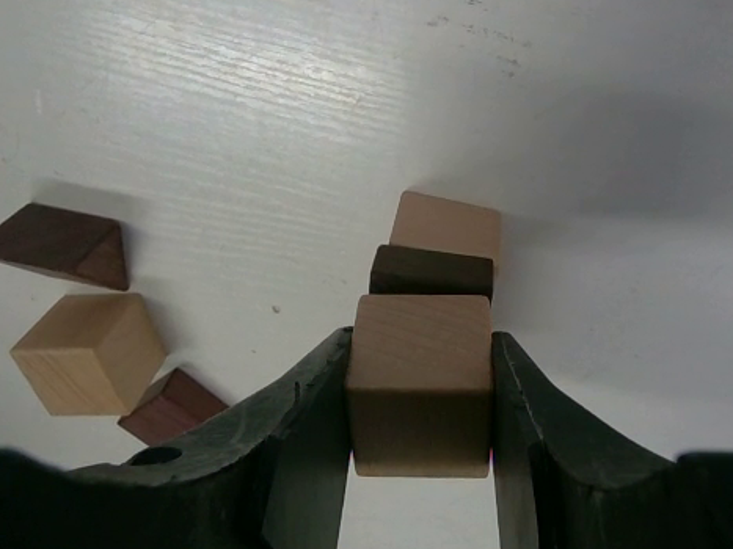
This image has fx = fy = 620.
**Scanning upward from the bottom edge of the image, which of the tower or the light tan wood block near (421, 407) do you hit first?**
the light tan wood block

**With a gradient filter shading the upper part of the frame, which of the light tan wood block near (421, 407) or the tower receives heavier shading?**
the tower

